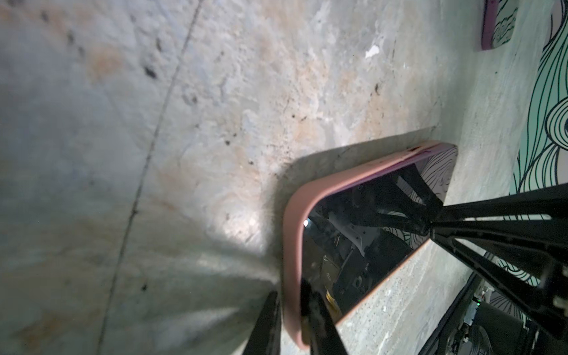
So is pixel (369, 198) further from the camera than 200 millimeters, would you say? no
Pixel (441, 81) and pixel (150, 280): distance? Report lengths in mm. 199
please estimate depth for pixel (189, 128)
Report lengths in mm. 64
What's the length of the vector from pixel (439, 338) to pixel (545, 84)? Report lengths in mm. 514
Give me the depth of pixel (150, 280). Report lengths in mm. 66
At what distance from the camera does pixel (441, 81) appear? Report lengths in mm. 157
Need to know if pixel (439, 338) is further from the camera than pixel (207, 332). yes
